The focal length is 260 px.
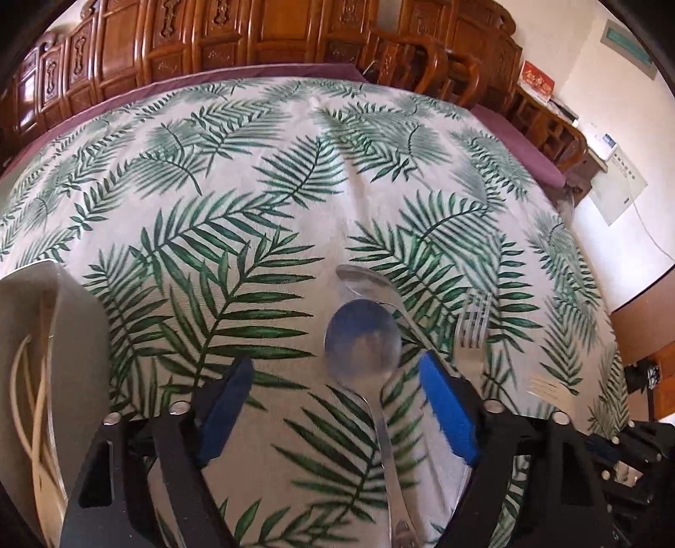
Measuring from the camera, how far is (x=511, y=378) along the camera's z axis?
148mm

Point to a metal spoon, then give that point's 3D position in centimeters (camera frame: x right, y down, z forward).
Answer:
[363, 337], at (1.4, 2.8, 13.9)

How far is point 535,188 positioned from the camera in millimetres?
309

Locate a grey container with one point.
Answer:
[71, 337]

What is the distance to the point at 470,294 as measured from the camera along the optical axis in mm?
175

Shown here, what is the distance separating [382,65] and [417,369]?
0.920 meters

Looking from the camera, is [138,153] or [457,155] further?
[457,155]

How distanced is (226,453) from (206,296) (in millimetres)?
89

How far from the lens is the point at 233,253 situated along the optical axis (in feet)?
0.515

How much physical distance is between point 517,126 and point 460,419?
1.449 m

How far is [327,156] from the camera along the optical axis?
0.222 m

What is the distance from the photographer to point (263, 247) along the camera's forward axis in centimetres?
16.3

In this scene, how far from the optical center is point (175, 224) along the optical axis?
0.160m

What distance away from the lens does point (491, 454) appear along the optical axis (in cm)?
5.0

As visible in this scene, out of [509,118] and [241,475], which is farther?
[509,118]

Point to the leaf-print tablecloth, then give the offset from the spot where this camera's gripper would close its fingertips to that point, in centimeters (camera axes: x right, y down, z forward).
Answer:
[261, 202], offset (-5.6, -9.8, 5.1)

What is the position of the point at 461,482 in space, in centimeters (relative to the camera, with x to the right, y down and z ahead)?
(7.5, 11.8, 11.0)

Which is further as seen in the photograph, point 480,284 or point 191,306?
point 480,284

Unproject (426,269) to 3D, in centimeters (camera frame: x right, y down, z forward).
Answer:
(6.3, -1.3, 17.6)

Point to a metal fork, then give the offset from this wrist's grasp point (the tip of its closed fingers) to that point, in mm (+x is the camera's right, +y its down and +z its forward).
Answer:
[472,325], offset (95, -8, 32)

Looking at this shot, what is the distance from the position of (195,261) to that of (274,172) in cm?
10.4
